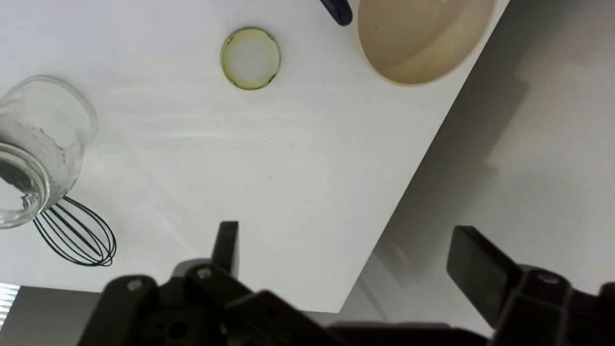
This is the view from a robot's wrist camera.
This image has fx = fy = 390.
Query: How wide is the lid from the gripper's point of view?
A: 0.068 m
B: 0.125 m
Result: A: 0.068 m
